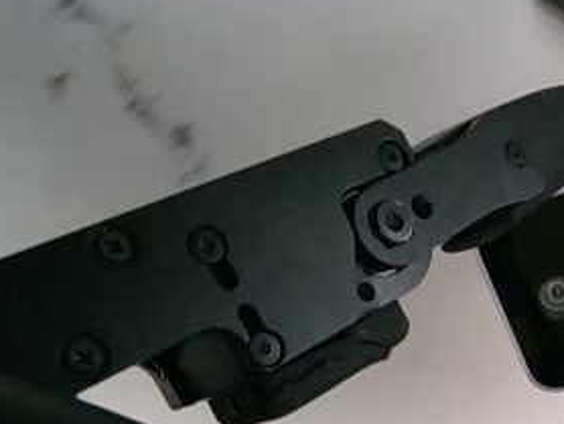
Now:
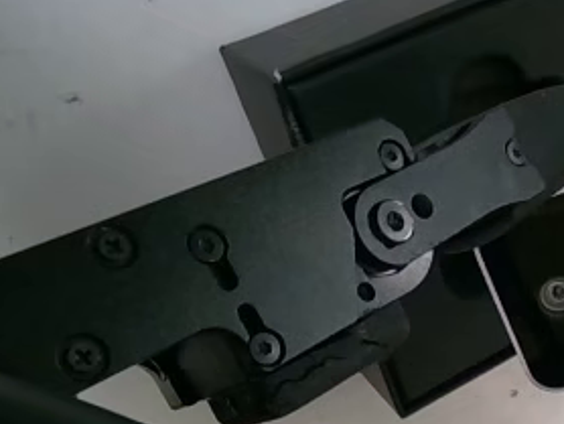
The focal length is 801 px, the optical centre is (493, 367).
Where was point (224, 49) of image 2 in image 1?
out of view
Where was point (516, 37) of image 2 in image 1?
out of view
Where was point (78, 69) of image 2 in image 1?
out of view
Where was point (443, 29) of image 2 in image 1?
out of view
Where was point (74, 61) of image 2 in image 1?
out of view
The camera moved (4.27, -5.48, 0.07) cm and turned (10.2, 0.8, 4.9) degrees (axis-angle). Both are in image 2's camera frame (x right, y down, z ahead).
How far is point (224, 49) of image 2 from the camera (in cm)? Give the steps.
Same point in image 1: out of view, so can't triangulate
Depth by eye ~ 17.1 cm
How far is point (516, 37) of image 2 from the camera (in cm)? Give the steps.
Same point in image 1: out of view, so can't triangulate
Depth by eye ~ 16.7 cm
